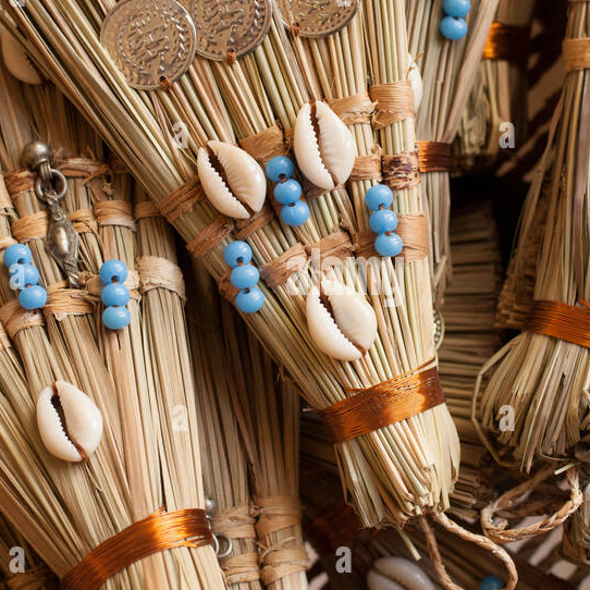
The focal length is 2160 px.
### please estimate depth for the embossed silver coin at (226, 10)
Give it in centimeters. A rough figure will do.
approximately 44 cm

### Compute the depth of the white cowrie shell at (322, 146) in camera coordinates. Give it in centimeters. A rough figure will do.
approximately 44 cm

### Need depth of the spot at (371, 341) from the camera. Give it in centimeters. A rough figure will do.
approximately 44 cm

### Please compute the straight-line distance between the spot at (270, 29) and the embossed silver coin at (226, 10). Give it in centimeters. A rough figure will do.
approximately 1 cm

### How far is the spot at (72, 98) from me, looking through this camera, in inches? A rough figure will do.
approximately 18 in

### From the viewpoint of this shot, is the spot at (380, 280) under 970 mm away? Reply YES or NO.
YES

